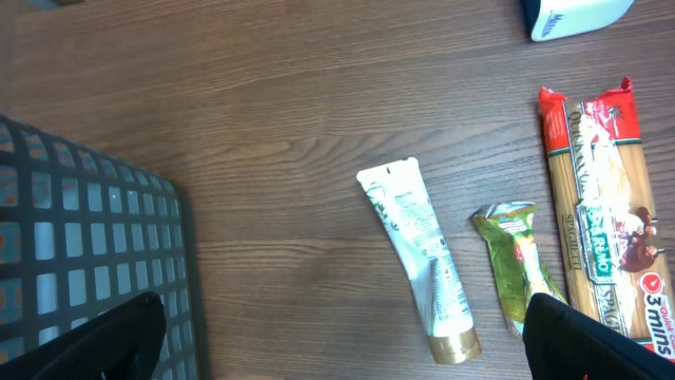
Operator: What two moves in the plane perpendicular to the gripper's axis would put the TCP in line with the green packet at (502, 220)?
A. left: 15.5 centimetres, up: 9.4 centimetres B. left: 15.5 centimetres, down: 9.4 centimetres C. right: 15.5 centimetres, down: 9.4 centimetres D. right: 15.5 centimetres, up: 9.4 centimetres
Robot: C.
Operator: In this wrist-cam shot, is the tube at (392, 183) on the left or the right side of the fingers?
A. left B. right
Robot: B.
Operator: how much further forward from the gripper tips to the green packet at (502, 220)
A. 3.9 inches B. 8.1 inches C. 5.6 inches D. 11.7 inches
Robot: B.
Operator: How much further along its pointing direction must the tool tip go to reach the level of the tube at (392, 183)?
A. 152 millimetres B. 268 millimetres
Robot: B.
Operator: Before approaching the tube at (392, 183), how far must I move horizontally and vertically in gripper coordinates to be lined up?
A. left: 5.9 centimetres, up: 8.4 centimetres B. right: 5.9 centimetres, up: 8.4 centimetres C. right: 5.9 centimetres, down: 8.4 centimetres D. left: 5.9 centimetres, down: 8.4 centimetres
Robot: C.
